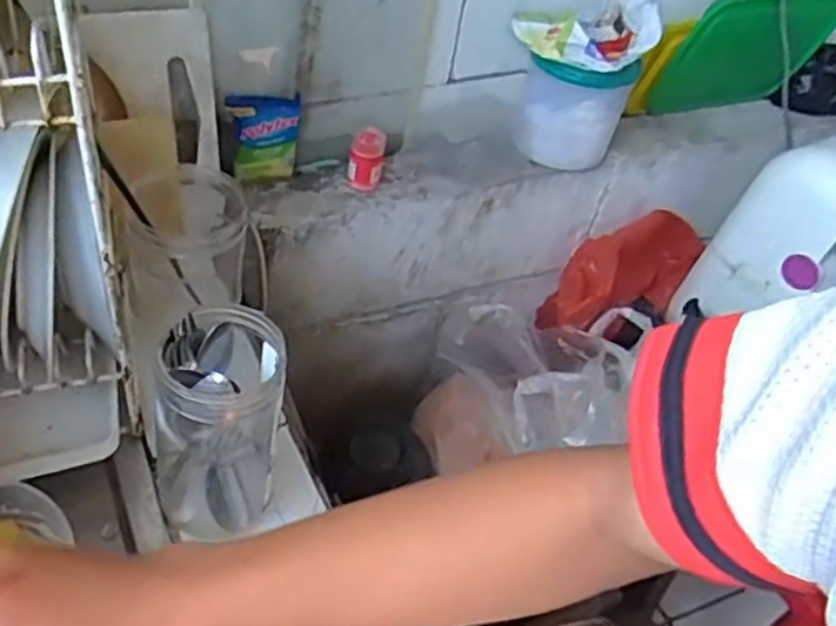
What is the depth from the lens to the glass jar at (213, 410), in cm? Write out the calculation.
Edge pixels: (223, 307), (214, 541)
True size across the view ≈ 17.1 cm
Size in pixels = √((223 - 214)² + (541 - 307)²) = 234 px
Focal length ≈ 760 px
Depth = focal length · true size / size in pixels = 760 · 17.1 / 234 = 55.5 cm
